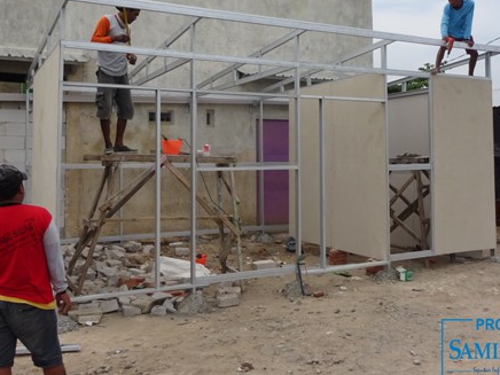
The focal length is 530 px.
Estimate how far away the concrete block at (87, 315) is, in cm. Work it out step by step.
Endpoints: (68, 314), (102, 314)
True size ≈ 32.4 cm
Size in pixels = 102 - 68 = 34 px
Depth = focal length * true size / size in pixels = 530 * 32.4 / 34 = 505.1 cm
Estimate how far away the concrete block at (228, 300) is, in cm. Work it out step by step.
Endpoints: (216, 302), (240, 297)
True size ≈ 25.3 cm
Size in pixels = sqrt((240 - 216)^2 + (302 - 297)^2) = 25 px
Depth = focal length * true size / size in pixels = 530 * 25.3 / 25 = 536.4 cm
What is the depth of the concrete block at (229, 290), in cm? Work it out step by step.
Endpoints: (218, 289), (241, 290)
True size ≈ 25.1 cm
Size in pixels = sqrt((241 - 218)^2 + (290 - 289)^2) = 23 px
Depth = focal length * true size / size in pixels = 530 * 25.1 / 23 = 578.4 cm
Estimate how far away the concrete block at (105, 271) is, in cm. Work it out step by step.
Endpoints: (95, 267), (119, 274)
True size ≈ 29.7 cm
Size in pixels = sqrt((119 - 95)^2 + (274 - 267)^2) = 25 px
Depth = focal length * true size / size in pixels = 530 * 29.7 / 25 = 629.6 cm
